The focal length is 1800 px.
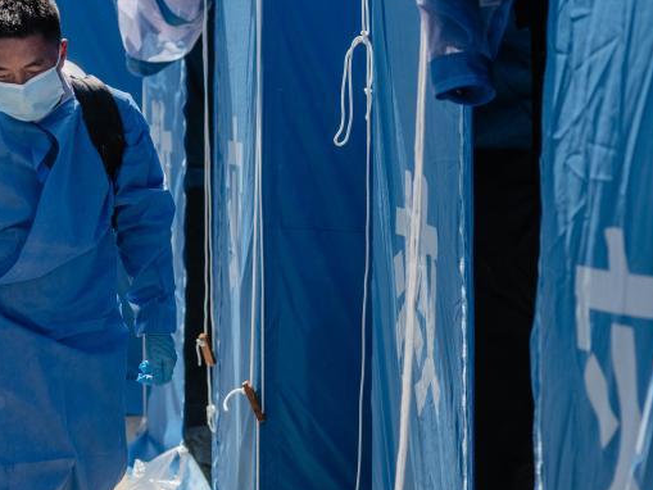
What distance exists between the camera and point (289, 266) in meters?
5.24

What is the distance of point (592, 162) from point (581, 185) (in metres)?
0.07

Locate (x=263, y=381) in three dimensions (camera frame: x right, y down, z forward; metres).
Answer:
(-0.18, 0.40, 5.25)

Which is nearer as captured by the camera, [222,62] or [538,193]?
[538,193]

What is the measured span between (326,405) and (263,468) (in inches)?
10.2

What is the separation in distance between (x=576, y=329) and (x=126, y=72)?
17.7 ft

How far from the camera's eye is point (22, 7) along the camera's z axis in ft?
13.5

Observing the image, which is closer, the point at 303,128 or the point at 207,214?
the point at 303,128

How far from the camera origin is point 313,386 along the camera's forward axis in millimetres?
5277

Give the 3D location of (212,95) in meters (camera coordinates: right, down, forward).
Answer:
(-0.39, -0.51, 6.18)

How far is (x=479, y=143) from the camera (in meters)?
4.09

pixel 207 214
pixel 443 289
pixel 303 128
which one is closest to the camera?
pixel 443 289

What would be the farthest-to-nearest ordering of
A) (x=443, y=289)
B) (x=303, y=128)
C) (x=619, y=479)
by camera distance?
(x=303, y=128)
(x=443, y=289)
(x=619, y=479)

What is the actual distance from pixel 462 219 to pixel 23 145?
1.12 meters

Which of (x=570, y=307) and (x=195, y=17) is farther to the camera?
(x=195, y=17)

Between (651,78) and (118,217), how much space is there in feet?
6.52

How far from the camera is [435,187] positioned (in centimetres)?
372

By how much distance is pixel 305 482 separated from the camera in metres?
5.27

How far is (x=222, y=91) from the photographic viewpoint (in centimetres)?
590

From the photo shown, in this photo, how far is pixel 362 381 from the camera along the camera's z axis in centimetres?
491

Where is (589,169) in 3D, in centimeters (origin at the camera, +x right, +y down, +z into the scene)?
(40, -11, 274)

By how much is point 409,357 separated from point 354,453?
1.53 meters

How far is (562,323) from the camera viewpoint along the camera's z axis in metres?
2.89
